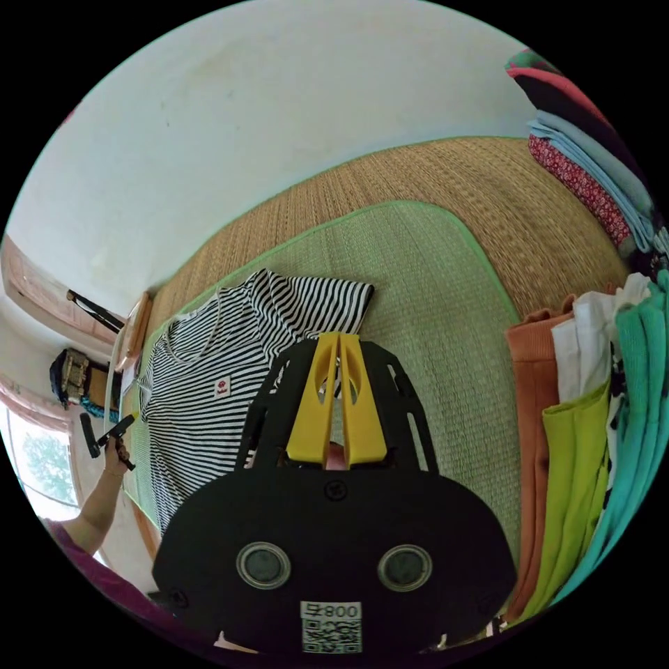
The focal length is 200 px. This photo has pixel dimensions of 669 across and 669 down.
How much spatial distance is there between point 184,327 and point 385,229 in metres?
0.59

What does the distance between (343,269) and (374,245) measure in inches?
2.62

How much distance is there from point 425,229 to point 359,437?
1.087 ft

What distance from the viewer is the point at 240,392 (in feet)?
1.03

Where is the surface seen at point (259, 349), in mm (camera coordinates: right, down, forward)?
(-137, 19, 325)

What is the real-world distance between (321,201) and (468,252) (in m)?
0.37

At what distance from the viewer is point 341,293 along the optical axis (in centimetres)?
28.2

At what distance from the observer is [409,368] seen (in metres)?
0.22

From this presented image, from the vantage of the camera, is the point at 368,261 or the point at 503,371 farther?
the point at 368,261

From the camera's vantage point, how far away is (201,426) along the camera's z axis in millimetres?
334

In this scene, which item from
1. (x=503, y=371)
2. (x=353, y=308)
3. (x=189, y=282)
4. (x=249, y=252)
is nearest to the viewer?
(x=503, y=371)

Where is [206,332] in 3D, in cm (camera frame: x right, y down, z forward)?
(-32.4, -1.6, 41.9)

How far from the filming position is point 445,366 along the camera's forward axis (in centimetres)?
20.6

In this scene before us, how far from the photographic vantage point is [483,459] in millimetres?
154

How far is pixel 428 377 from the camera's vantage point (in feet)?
0.69

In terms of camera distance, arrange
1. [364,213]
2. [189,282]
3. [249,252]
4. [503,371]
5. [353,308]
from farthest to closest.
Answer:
[189,282] → [249,252] → [364,213] → [353,308] → [503,371]

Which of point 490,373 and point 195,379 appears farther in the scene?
point 195,379

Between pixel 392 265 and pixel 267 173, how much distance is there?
21.56 inches

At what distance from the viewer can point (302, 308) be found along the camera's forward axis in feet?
1.01

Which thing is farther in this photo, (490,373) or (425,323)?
(425,323)

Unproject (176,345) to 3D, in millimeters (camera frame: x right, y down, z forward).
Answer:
(-488, 21, 472)

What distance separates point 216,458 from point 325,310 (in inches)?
13.62

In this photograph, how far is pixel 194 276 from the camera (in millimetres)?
574
